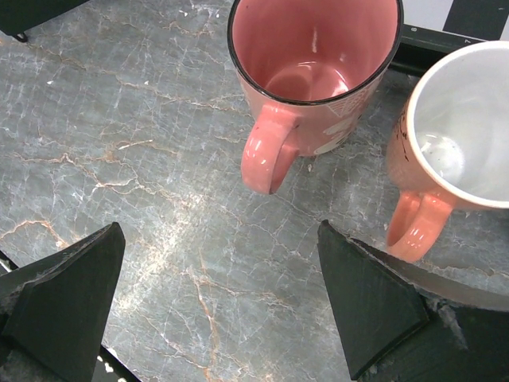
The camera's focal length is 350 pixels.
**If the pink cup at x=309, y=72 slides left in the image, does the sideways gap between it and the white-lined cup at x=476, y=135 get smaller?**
no

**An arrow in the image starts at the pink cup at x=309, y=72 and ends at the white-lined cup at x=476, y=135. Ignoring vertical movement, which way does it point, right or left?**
right

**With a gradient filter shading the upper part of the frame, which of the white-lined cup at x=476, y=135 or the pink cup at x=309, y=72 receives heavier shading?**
the pink cup

